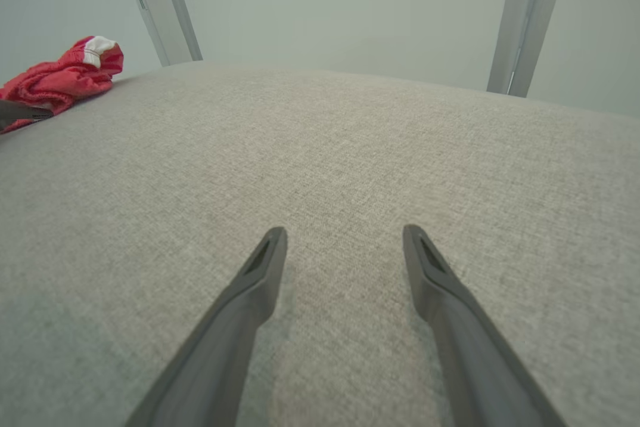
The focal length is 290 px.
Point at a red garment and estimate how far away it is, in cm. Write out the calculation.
Location: (60, 82)
Opposite edges: (24, 103), (120, 50)
Size in the image = √((120 − 24)² + (103 − 50)²) = 110 px
Actual size ≈ 13.0 cm
Depth = focal length × actual size / size in the image = 290 × 13.0 / 110 = 34.3 cm
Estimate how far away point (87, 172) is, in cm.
20.1
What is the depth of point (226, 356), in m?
0.07
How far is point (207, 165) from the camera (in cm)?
18.4
